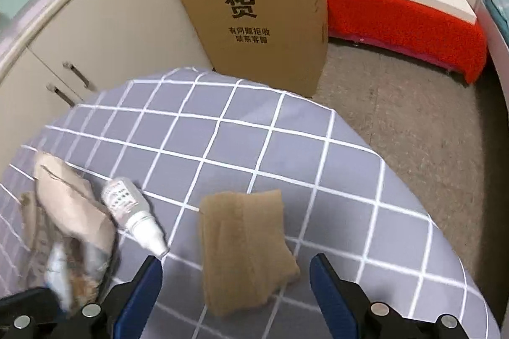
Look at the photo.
Input: Depth to the tan folded cloth @ (243,244), please. (in centimetres) Tell me briefly.
Output: The tan folded cloth @ (243,244) sits about 13.3 centimeters away.
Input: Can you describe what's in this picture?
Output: A gripper is over a table with a grey and white checked cover, where a tan piece of cloth, a small white bottle and a crumpled beige item are lying, with a brown box and something red beyond the table.
Input: Which one is more distant from the lens: the cardboard box @ (256,9) or the grey checked counter @ (277,152)? Tell me briefly.
Output: My answer is the cardboard box.
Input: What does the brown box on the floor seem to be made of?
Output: Cardboard
Input: I'm curious how wide the tan folded cloth @ (243,244) is. (in centimetres) Tell me briefly.
Output: About 4.6 centimeters across.
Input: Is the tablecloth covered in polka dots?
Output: No, the tablecloth has a grid of white lines.
